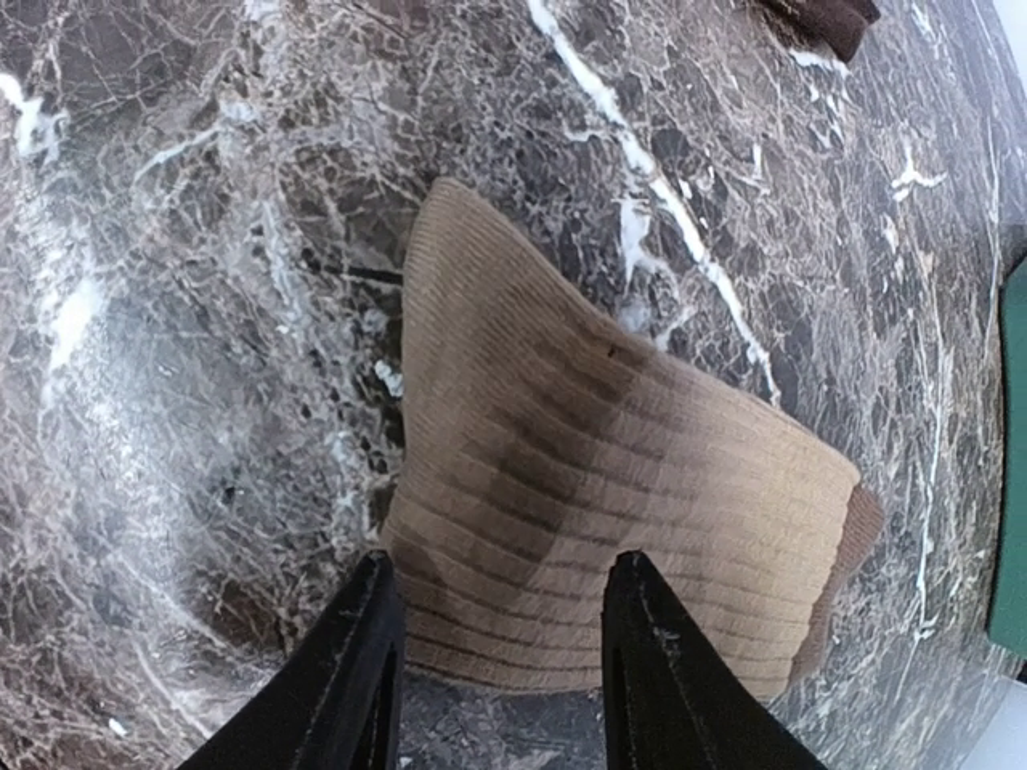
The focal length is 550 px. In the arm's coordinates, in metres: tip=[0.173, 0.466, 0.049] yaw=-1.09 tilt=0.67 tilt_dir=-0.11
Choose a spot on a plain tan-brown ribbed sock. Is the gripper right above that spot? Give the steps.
Plain tan-brown ribbed sock: at (568, 448)
Where the gripper would land: (454, 536)
Error right in the picture ≈ 0.022 m
Error up in the picture ≈ 0.017 m
Picture right, in the arm's axes = (cos(yaw), sin(yaw)) = (cos(-1.09), sin(-1.09)) = (0.462, -0.887)
Picture up, in the arm's axes = (-sin(yaw), cos(yaw)) = (0.887, 0.462)
Move = error right × picture right + error up × picture up = 0.022 × (0.462, -0.887) + 0.017 × (0.887, 0.462) = (0.025, -0.012) m
Goal = tip + move = (0.173, 0.466) + (0.025, -0.012) = (0.198, 0.454) m
Distance to move = √(0.025² + (-0.012)²) = 0.028 m
Lined up (within 0.02 m)? 0.028 ≥ 0.02, so no
